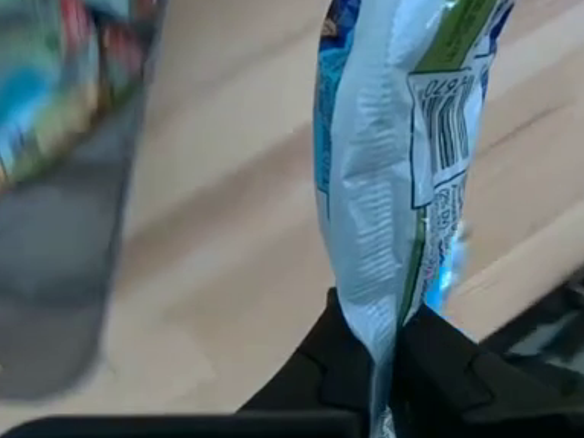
How far does the camera sit from the point at (26, 154)?
A. 0.381 meters
B. 0.236 meters
B
How far does the camera sit from the point at (278, 260)?
A. 0.290 meters
B. 0.596 meters
A
How far does the camera sit from the point at (513, 370)?
A. 0.066 meters
B. 0.033 meters
A
How far does the camera sit from the point at (298, 12)?
A. 0.141 meters
B. 0.271 meters
B
How far does the camera sit from the point at (455, 197)?
A. 0.026 meters
B. 0.167 meters
C. 0.048 meters
D. 0.090 meters
D
